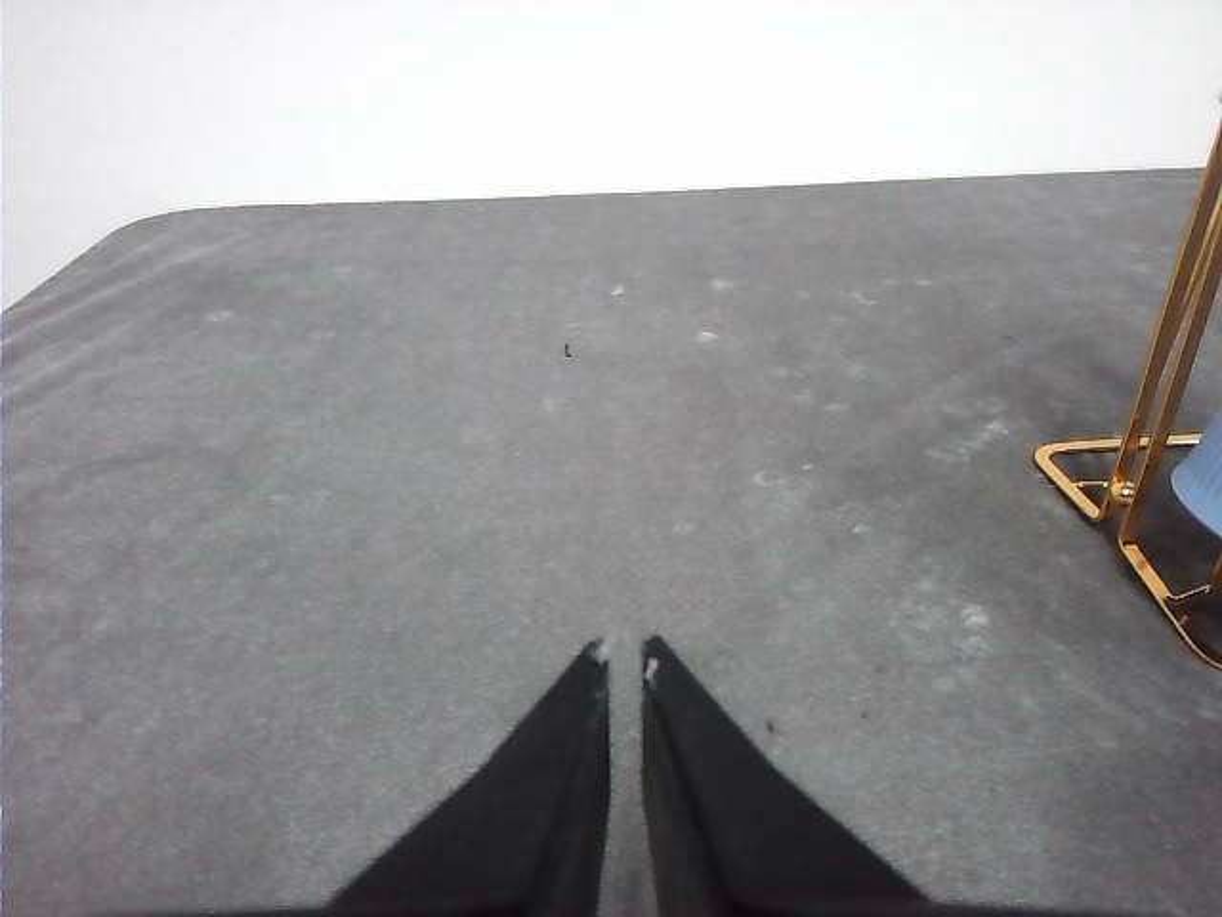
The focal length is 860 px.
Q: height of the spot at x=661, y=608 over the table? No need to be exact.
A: 0 centimetres
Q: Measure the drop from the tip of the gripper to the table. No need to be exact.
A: 12 centimetres
